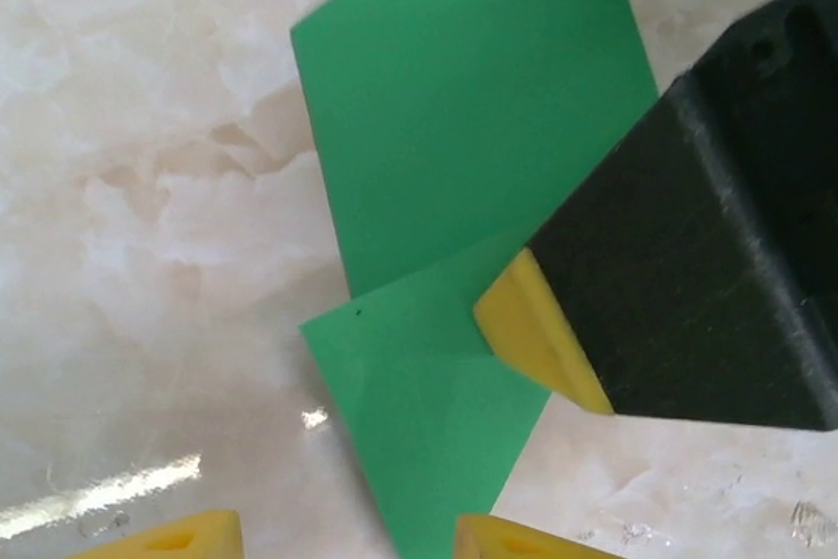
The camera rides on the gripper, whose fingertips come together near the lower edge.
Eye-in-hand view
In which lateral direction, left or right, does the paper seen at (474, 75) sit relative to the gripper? Going by the photo, right.
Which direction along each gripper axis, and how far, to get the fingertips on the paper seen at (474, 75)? Move the gripper 42 mm right, 55 mm up and 153 mm forward.
